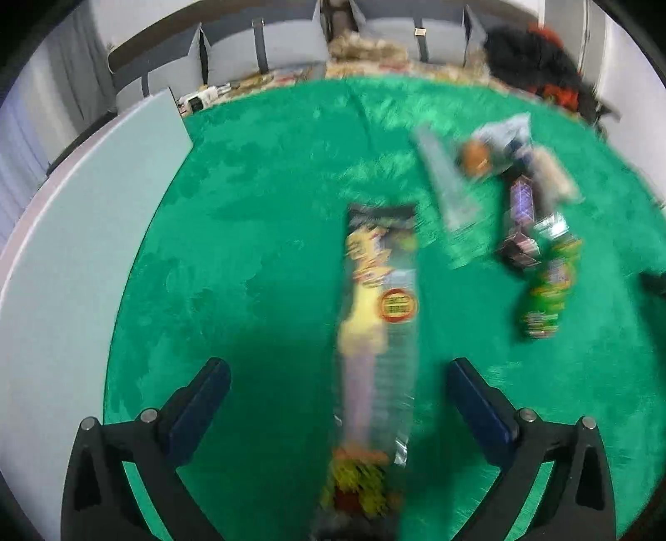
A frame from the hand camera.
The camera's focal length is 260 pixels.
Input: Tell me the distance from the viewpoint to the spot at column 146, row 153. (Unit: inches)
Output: 6.9
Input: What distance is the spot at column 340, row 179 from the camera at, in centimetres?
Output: 19.0
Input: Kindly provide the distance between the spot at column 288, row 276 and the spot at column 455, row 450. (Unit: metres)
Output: 0.128
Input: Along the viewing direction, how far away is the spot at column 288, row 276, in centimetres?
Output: 14.6
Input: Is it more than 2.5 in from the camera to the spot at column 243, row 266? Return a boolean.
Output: true
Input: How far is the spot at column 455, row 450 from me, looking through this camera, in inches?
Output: 3.6
